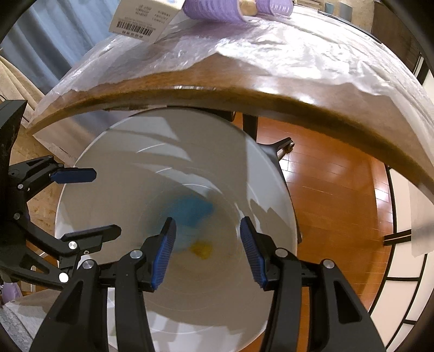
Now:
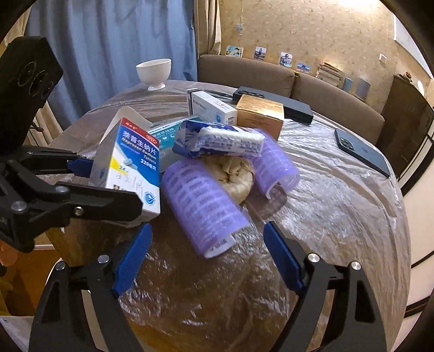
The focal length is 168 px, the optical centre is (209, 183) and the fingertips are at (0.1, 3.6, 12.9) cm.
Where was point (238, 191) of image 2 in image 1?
[247, 1]
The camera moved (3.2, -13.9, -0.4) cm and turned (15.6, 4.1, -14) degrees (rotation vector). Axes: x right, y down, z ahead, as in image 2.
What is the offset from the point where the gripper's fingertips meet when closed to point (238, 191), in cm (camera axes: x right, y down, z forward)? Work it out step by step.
Match in image 1: (247, 1)
Lens distortion: too large to triangulate
Estimated depth: about 13.7 cm
Right of the camera = (x - centre x) * depth / focal length = (238 - 209) * 13.7 / 168 = 2.4 cm
Down from the camera = (y - centre y) * depth / focal length = (191 - 183) * 13.7 / 168 = 0.7 cm
From the fingertips = (right, down, depth) - fingertips = (2.4, 0.7, 13.7) - (0.1, 3.6, 12.9) = (2.3, -2.9, 0.8) cm
Would closing now pinch that exact spot? no
